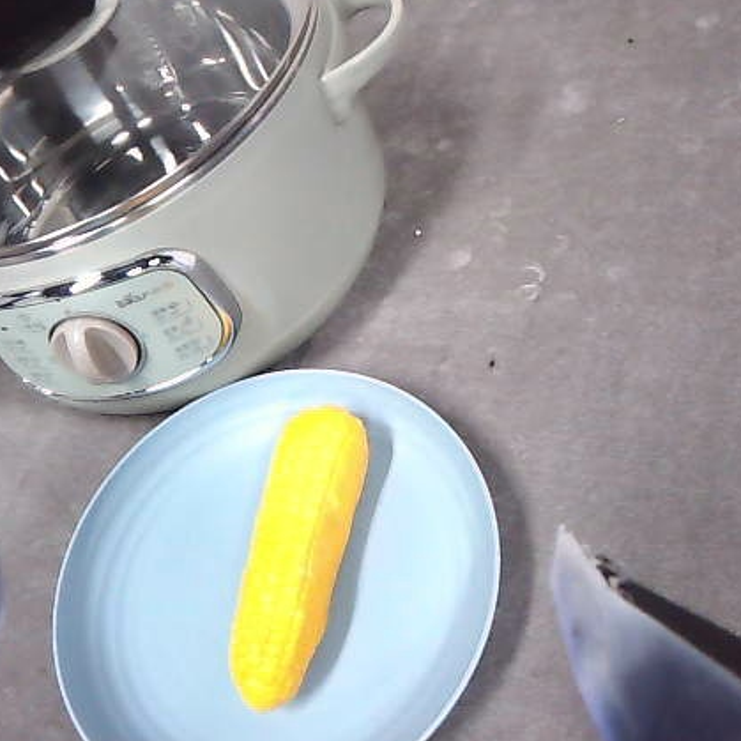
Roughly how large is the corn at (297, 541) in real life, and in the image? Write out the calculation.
True size ≈ 13.1 cm
Edge pixels: (254, 707), (334, 406)
Apparent size = sqrt((334 - 254)^2 + (707 - 406)^2) = 311 px
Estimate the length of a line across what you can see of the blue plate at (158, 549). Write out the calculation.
True size ≈ 19.6 cm
Edge pixels: (53, 638), (498, 543)
Apparent size = sqrt((498 - 53)^2 + (638 - 543)^2) = 455 px
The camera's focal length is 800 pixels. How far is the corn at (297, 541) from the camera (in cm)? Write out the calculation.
Depth = focal length * true size / apparent size = 800 * 13.1 / 311 = 33.7 cm
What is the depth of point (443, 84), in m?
0.511
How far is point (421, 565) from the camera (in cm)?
33.4
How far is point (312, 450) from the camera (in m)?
0.345
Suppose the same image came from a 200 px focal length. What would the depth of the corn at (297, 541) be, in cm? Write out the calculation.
Depth = focal length * true size / apparent size = 200 * 13.1 / 311 = 8.4 cm
